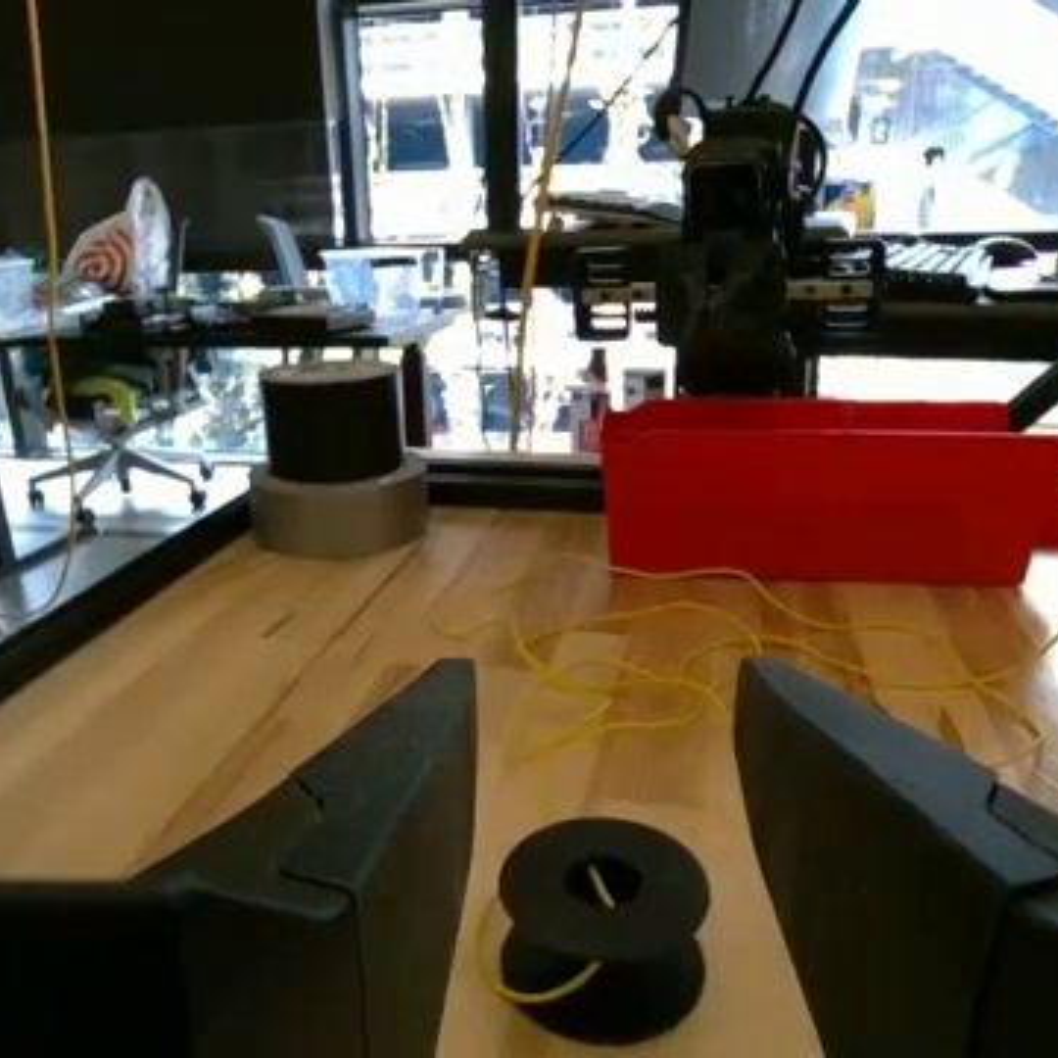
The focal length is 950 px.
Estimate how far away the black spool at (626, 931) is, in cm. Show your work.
True span: about 5.6 cm
Edge pixels: (512, 931), (697, 931)
Span in the image = 697 - 512 = 185 px
Distance from the camera = focal length * true span / span in the image = 950 * 5.6 / 185 = 28.8 cm
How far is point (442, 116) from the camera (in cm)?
298.6
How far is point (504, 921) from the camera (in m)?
0.338
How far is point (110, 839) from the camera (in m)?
0.383
